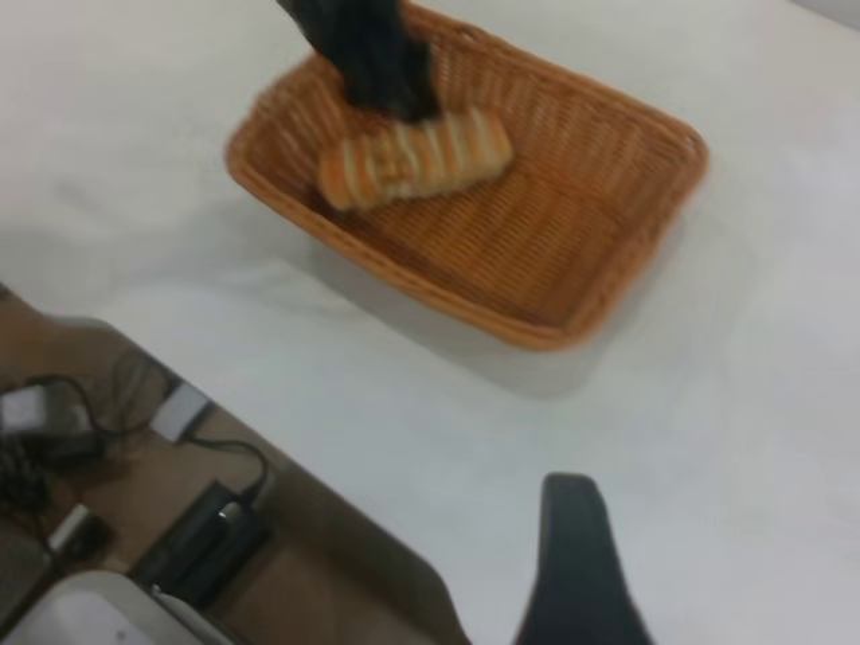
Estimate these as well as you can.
* **the bread aperture needed (centimeters):** 5
* **length of the bread (centimeters):** 15
* **the bread distance to camera (centimeters):** 59
